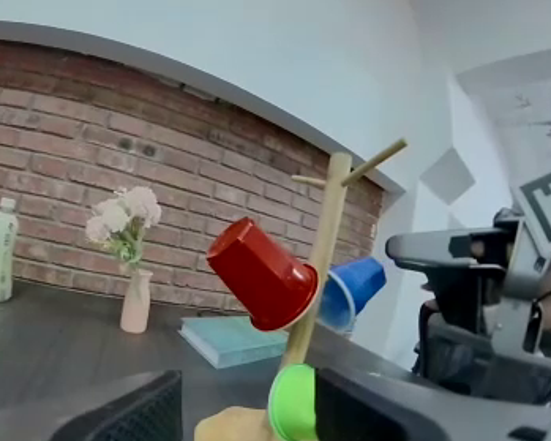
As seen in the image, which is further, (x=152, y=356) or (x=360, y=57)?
(x=360, y=57)

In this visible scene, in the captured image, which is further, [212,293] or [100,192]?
[212,293]

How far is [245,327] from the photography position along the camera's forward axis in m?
0.54

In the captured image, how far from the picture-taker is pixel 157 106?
25.56 inches

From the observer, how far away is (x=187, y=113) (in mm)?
700

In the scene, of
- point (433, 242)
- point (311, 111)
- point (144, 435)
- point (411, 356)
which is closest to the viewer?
point (144, 435)

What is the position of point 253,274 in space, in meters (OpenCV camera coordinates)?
(-0.016, 0.039, 0.167)

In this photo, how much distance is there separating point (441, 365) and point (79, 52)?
1.50m

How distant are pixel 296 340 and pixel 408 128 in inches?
49.21

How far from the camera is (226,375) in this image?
35.8 cm

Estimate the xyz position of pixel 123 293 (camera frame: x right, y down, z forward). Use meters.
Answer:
(-0.439, 0.206, 0.586)

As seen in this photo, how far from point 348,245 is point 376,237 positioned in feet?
0.67

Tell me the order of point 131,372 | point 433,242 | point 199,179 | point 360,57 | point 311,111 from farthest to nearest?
1. point 360,57
2. point 311,111
3. point 199,179
4. point 131,372
5. point 433,242

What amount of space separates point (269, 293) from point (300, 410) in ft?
0.31

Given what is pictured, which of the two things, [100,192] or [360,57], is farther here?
[360,57]

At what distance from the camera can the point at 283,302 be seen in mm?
173

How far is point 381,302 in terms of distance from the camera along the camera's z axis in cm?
103.7

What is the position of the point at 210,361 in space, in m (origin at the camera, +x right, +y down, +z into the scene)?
(-0.116, 0.261, 0.384)

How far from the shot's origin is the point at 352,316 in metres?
0.22

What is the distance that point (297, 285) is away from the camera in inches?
7.00

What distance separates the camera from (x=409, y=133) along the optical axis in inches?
44.16

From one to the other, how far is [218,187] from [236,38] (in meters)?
0.47

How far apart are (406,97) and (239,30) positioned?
915 millimetres
